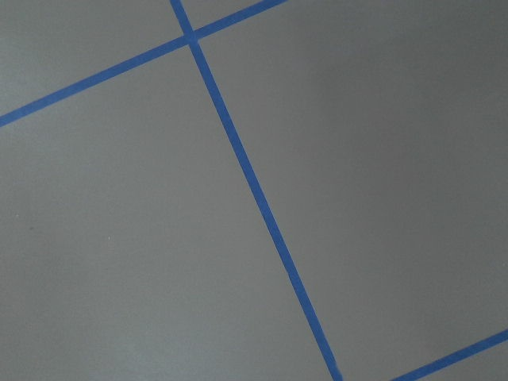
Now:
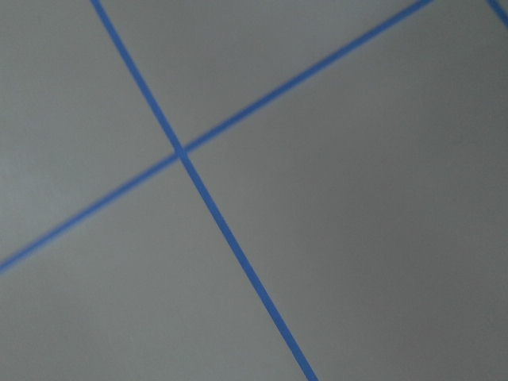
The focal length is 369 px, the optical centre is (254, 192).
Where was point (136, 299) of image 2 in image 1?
[118, 200]
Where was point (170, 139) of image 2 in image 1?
[179, 18]
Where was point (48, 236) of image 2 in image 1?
[18, 113]
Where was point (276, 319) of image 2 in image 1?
[275, 241]
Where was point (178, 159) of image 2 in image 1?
[187, 43]
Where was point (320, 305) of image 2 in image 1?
[325, 232]
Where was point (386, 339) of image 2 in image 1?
[389, 276]
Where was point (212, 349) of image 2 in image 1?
[199, 265]
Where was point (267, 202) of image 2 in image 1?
[284, 110]
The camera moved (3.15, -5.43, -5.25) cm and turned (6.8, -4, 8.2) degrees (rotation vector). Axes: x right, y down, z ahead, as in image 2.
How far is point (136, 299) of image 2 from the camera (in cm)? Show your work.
Match in image 1: (118, 200)
Lens distortion: small
Without the rotation = (118, 200) rotated by (-6.8, 4, -8.2) degrees = (151, 261)
Parallax in y = 261 - 299 = -38 px
Pixels from centre = 261 - 192 = 69 px
Depth = (focal length * move down - pixels from centre * move ahead) / parallax = (369 * (-5.43) - 69 * (-5.25)) / (-38) = (-2003.67 - (-362.25)) / (-38) = -1641.42 / (-38) = 43.2 cm
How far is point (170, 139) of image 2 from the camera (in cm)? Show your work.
Match in image 1: (179, 18)
Lens distortion: small
Without the rotation = (179, 18) rotated by (-6.8, 4, -8.2) degrees = (189, 80)
Parallax in y = 80 - 139 = -59 px
Pixels from centre = 80 - 192 = -112 px
Depth = (focal length * move down - pixels from centre * move ahead) / parallax = (369 * (-5.43) - (-112) * (-5.25)) / (-59) = (-2003.67 - 588) / (-59) = -2591.67 / (-59) = 43.9 cm
